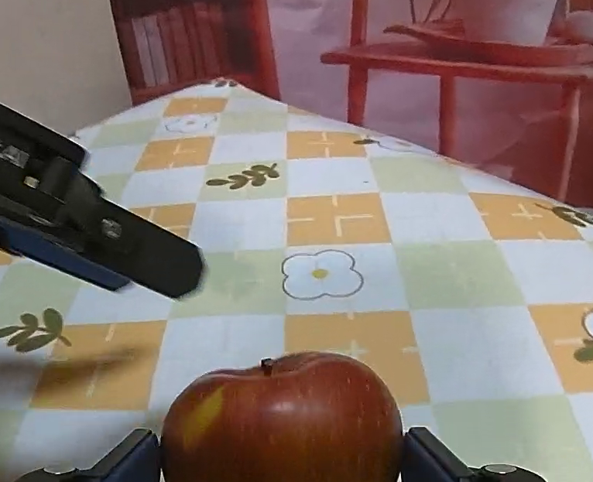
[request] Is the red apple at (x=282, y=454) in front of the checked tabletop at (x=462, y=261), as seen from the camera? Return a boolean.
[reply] True
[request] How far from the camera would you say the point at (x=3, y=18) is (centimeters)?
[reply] 104.8 centimeters
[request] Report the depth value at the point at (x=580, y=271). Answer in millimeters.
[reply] 272 millimeters
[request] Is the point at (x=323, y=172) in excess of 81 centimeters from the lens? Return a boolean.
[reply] False
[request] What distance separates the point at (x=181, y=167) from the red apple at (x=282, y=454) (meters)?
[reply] 0.322 meters
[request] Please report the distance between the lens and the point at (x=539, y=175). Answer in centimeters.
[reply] 86.7 centimeters
